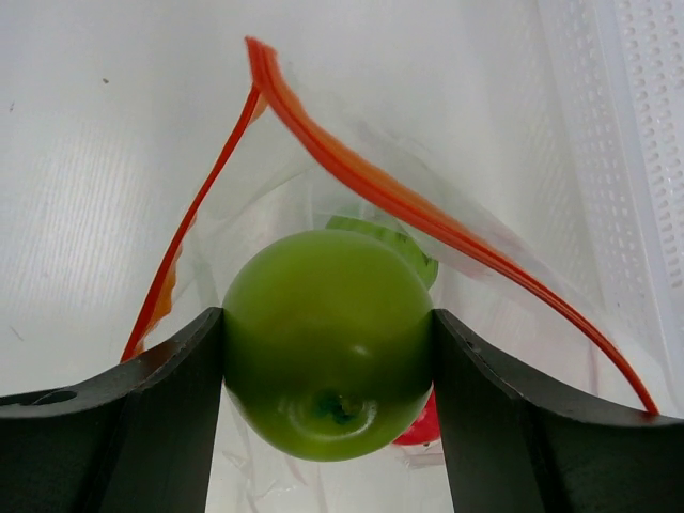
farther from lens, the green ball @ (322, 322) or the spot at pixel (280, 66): The spot at pixel (280, 66).
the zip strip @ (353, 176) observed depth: 31 centimetres.
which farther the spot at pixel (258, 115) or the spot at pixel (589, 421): The spot at pixel (258, 115).
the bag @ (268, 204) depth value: 30 centimetres.
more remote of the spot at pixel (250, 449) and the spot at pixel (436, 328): The spot at pixel (250, 449).
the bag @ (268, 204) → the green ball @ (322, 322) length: 20 centimetres.
